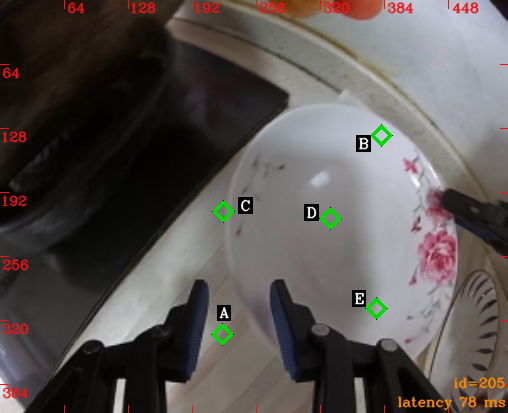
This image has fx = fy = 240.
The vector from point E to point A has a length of 0.121m.
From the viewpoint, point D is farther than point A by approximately 0.030m.
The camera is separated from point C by 0.170m.
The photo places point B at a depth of 0.193m.
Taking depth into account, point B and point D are 0.103m apart.
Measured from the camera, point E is 0.153m away.
